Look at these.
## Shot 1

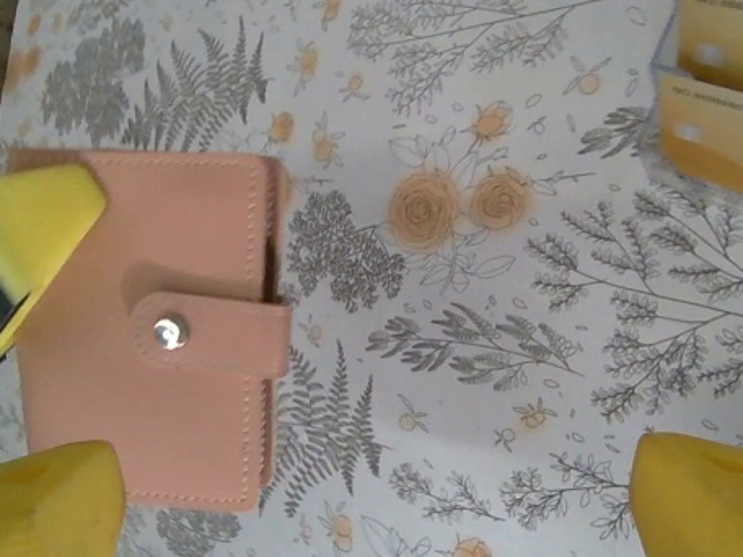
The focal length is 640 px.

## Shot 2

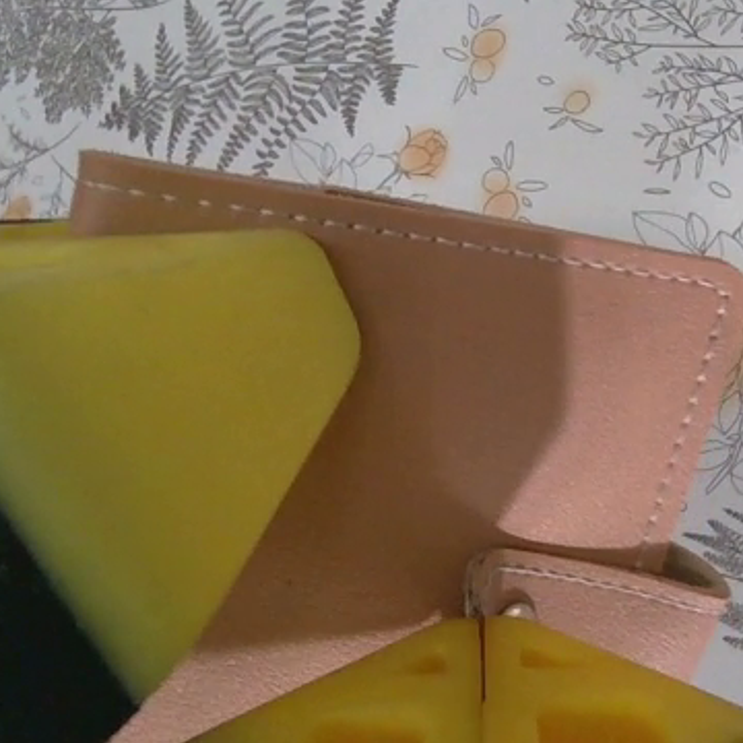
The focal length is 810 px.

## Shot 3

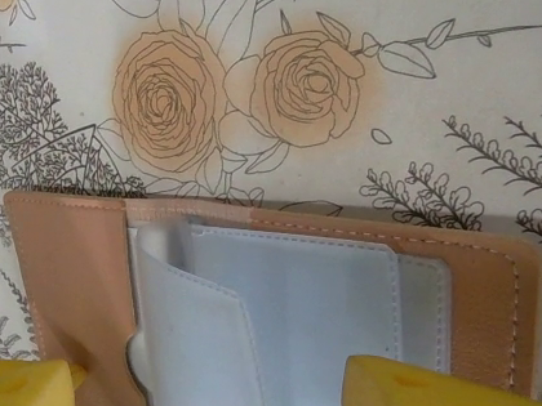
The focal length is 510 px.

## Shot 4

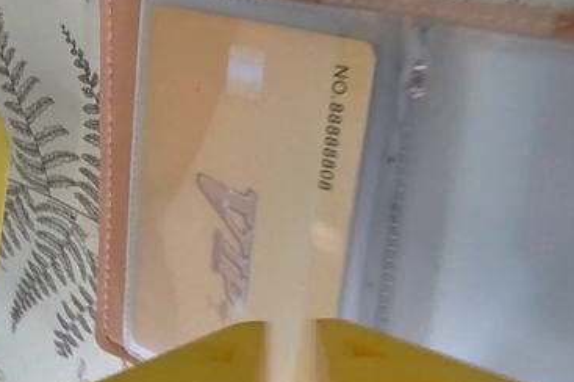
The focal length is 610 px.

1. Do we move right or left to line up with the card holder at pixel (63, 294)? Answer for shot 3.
left
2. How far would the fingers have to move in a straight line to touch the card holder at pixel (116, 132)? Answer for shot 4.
0.084 m
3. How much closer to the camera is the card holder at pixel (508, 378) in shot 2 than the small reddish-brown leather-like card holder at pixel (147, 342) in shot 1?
0.086 m
